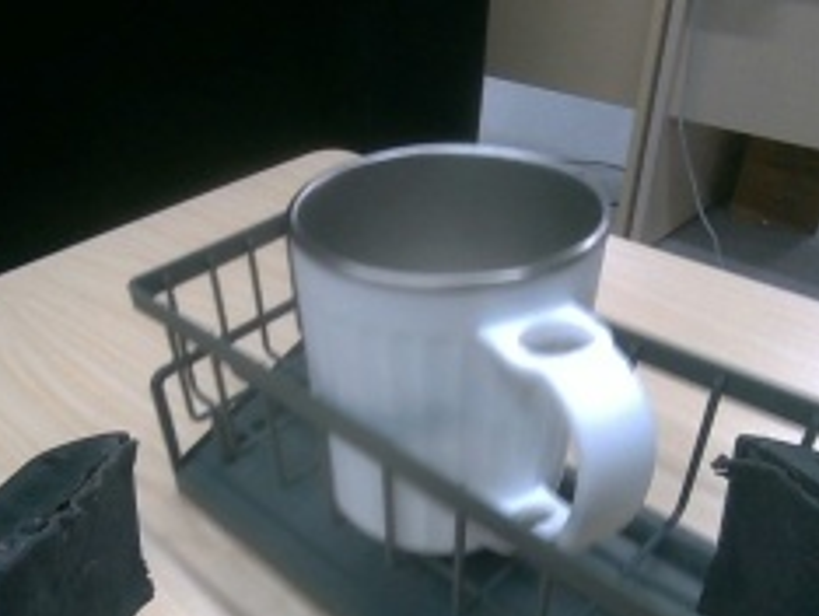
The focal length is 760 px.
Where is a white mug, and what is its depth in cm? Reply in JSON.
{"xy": [456, 393], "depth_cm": 19.2}
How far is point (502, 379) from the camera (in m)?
0.190
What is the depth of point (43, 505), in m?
0.076
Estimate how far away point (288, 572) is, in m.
0.292
